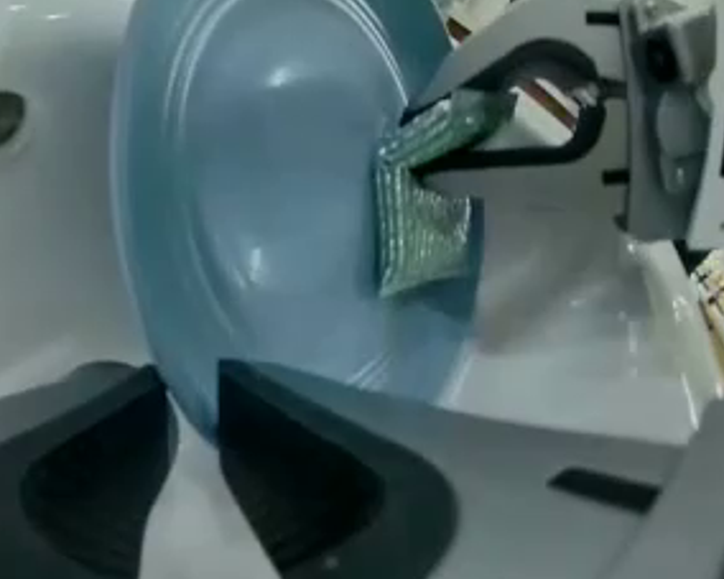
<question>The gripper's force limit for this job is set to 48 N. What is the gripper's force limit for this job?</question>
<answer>48 N</answer>
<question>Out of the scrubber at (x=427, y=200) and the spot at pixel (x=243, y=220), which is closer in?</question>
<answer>The spot at pixel (x=243, y=220).</answer>
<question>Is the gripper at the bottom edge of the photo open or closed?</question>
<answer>Partly open</answer>
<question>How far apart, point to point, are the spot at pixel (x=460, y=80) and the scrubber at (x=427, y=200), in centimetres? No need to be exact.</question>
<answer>~6 cm.</answer>
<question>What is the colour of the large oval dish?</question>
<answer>The large oval dish is blue.</answer>
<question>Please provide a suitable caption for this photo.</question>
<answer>Two robotic grippers work at a white basin, one holding a green scrubber against a blue dish.</answer>
